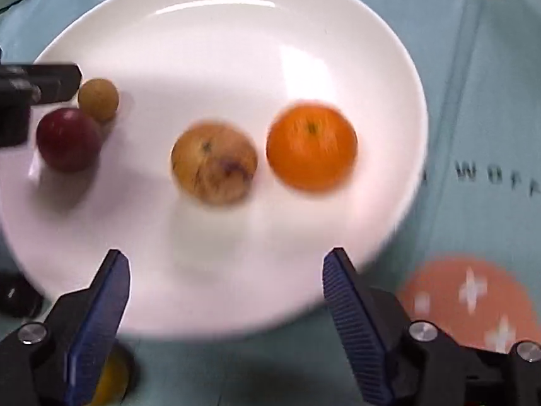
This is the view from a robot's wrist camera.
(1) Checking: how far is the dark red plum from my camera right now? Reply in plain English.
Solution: It's about 201 mm away.
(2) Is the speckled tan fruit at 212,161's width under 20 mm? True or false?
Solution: False.
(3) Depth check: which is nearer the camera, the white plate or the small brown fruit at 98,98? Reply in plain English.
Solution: The small brown fruit is nearer the lens.
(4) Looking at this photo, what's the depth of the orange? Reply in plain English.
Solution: 173 mm, roughly.
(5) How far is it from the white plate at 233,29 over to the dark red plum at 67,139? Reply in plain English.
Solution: ~137 mm
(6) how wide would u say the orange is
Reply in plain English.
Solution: I'd estimate 44 mm.
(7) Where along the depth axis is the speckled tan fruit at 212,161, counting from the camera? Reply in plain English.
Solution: Looks like 175 mm.
